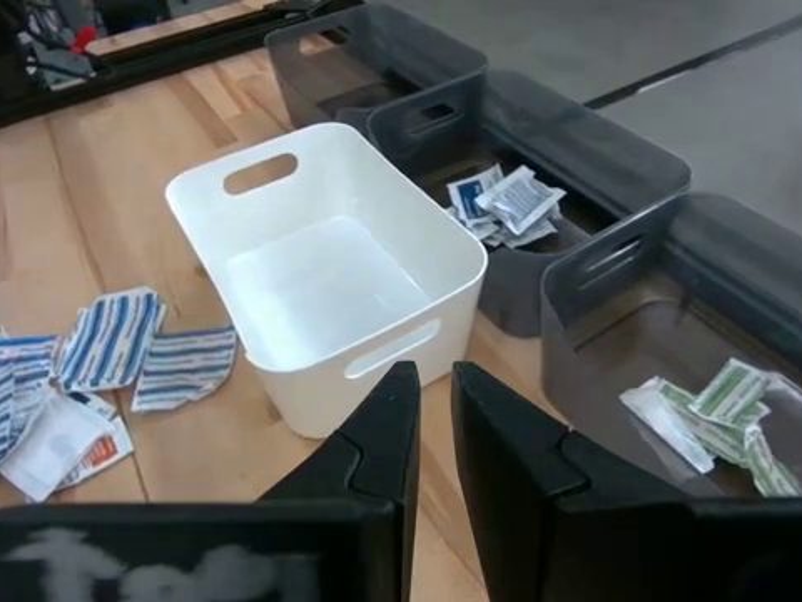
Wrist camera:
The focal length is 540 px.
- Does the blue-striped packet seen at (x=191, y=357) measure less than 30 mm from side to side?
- No.
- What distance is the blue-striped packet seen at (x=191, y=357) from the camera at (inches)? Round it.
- 14 in.
